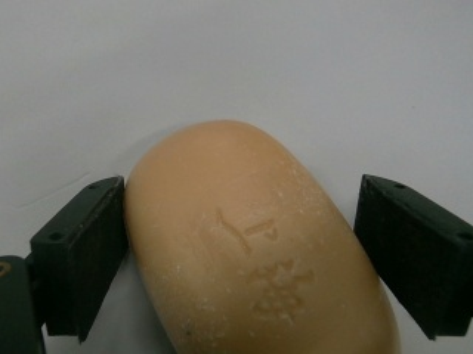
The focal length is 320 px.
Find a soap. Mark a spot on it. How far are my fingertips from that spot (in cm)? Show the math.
Where the fingertips would meet: pixel (234, 198), depth ~ 11.4 cm
Soap: pixel (257, 275), depth ~ 6.7 cm
Ahead = object depth - fingertip depth = 6.7 - 11.4 = -4.7 cm
Right of the fingertips ~ 0.1 cm
Down from the fingertips ~ 1.3 cm
Distance = sqrt(ahead**2 + right**2 + down**2) = sqrt((-4.7)**2 + 0.1**2 + 1.3**2) = 4.9 cm
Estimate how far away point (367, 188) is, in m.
0.086
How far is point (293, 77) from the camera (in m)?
0.131
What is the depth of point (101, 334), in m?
0.096
